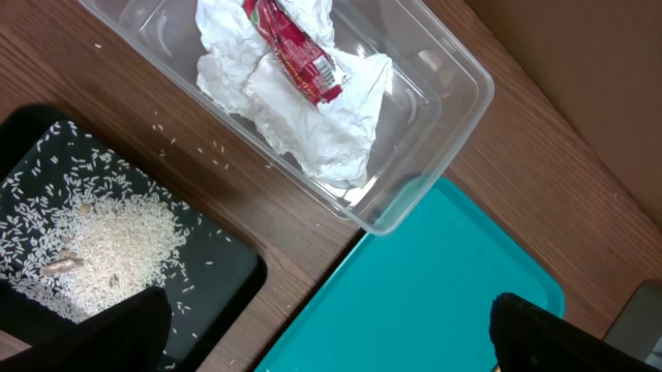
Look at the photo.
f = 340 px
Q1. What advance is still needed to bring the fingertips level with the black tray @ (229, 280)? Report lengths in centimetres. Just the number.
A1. 21.9

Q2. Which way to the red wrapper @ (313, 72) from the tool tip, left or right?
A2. left

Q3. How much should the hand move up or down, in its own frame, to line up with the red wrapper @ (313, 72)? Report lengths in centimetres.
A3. up: 2.6

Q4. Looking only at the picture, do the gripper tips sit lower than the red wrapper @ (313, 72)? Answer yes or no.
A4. Yes.

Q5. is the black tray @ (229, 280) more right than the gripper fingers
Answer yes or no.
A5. No.

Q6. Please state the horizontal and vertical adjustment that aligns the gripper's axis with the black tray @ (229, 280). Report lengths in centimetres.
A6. left: 11.5, down: 18.7

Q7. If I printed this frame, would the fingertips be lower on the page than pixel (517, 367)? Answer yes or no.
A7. No.

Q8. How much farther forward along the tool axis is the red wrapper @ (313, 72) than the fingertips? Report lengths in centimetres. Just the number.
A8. 28.9

